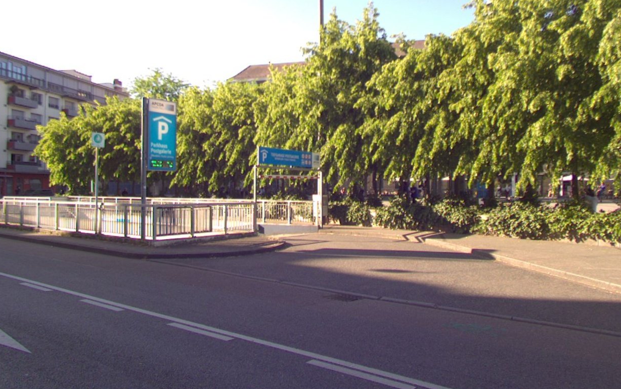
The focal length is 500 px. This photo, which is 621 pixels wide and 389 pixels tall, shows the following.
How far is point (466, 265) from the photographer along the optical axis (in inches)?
429

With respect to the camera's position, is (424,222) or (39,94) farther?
(39,94)

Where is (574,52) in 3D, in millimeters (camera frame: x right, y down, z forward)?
(6597, -3462, 13131)

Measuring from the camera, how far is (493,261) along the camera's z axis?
1140cm

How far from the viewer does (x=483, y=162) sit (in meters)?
14.9

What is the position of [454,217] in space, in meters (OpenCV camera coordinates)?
(4.63, 0.72, 16.80)

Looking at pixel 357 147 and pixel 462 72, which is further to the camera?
pixel 357 147

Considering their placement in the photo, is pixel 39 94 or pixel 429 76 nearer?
pixel 429 76

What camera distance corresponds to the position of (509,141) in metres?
14.9

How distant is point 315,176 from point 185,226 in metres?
8.25

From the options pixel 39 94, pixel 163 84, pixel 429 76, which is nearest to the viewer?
pixel 429 76

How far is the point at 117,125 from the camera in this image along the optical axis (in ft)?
105

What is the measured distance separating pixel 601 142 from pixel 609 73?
1.64 metres

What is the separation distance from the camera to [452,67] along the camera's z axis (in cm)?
1633

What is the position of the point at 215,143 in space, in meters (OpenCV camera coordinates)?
(-5.33, -2.74, 27.68)

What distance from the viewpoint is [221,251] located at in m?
12.3

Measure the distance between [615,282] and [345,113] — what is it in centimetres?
1276

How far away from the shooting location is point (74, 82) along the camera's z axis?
73410 mm

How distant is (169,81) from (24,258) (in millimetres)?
43623

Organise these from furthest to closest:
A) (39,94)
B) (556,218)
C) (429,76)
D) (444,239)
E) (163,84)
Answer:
(39,94)
(163,84)
(429,76)
(444,239)
(556,218)

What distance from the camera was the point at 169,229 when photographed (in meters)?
13.5

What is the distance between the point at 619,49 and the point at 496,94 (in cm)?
342

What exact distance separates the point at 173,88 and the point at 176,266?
44752 mm
